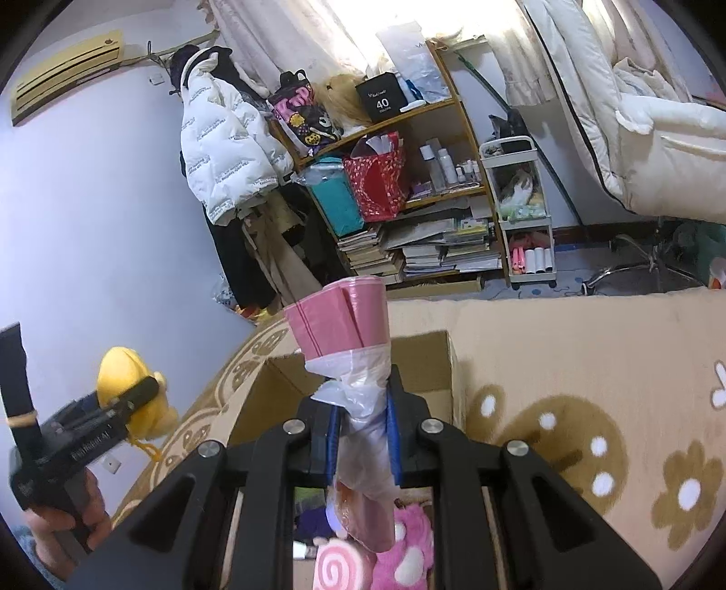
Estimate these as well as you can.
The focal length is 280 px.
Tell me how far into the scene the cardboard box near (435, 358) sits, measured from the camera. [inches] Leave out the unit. 12
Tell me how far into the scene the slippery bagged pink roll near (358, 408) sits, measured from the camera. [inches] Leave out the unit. 4
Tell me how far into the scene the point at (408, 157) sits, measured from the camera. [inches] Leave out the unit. 38
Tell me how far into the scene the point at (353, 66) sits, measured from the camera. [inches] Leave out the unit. 34
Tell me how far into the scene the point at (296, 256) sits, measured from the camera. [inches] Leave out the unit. 49
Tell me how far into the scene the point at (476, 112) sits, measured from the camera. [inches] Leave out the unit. 34
